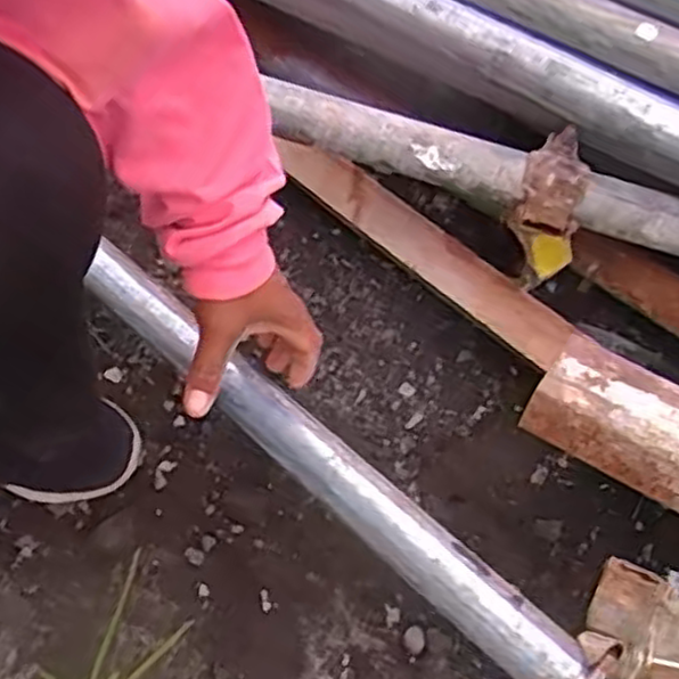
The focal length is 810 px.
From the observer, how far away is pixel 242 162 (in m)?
0.500

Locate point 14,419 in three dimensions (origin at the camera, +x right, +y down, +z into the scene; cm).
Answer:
(-22.8, 5.6, 57.8)

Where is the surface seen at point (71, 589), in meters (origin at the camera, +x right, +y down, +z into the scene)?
(-0.239, 0.223, 0.733)

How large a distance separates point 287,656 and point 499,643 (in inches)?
8.30

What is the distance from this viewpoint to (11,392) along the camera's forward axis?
53.8cm

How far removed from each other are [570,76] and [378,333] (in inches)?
12.11

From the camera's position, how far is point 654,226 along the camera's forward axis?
0.680m

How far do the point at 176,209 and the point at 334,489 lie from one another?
0.243 metres

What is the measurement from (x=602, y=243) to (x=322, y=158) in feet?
0.982

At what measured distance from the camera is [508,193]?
0.690 m

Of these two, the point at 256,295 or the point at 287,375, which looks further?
the point at 287,375

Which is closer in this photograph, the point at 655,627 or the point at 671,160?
the point at 655,627

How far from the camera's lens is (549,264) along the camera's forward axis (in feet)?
2.458

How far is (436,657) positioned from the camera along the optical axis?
0.681 m

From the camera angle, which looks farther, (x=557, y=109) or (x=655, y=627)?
(x=557, y=109)

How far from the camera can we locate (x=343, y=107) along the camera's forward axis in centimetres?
69.0

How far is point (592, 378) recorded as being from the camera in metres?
0.597

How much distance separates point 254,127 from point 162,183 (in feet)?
0.220

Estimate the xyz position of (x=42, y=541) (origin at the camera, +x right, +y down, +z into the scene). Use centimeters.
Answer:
(-27.0, 18.4, 75.0)

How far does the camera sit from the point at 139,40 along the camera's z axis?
14.36 inches

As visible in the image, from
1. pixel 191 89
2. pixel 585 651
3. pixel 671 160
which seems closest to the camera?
pixel 191 89

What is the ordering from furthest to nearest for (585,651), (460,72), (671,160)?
(460,72) > (671,160) > (585,651)

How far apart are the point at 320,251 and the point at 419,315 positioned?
0.417 feet
